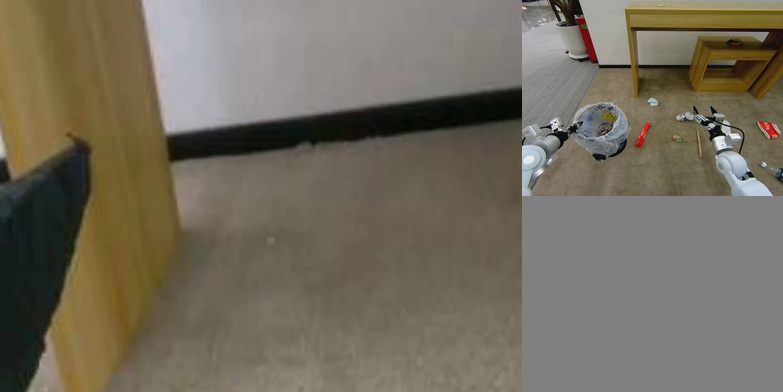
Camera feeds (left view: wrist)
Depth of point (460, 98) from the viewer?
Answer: Close to 4.1 ft.
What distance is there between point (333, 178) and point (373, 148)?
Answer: 0.4 ft
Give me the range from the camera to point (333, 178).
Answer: Roughly 4.0 ft from the viewpoint.
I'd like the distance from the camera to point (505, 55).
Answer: The depth is 4.0 ft.
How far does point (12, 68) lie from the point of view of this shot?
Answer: Estimated at 2.3 ft.
